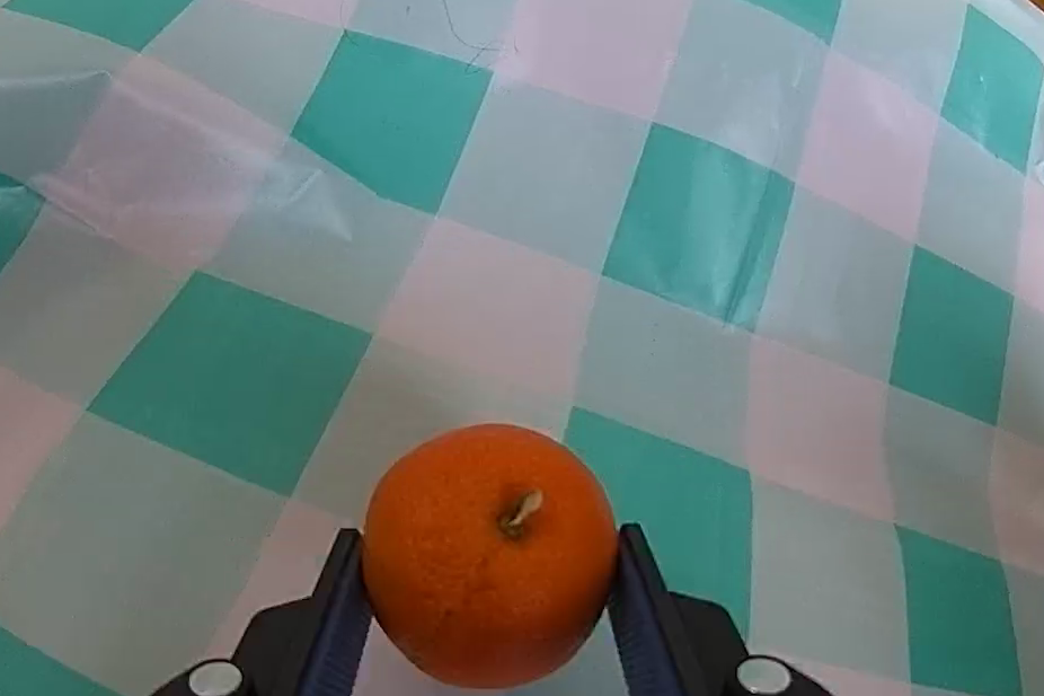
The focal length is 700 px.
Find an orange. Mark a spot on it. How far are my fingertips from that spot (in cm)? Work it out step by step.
Where the fingertips would meet: pixel (492, 558), depth ≈ 13.1 cm
Orange: pixel (486, 528), depth ≈ 10.0 cm
Ahead = object depth − fingertip depth = 10.0 − 13.1 = -3.1 cm
Right of the fingertips ≈ -0.1 cm
Down from the fingertips ≈ -1.3 cm
Straight-line distance = √(ahead² + right² + down²) = √((-3.1)² + (-0.1)² + (-1.3)²) = 3.4 cm
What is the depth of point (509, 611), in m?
0.10
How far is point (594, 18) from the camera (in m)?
0.22
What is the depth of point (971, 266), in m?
0.23
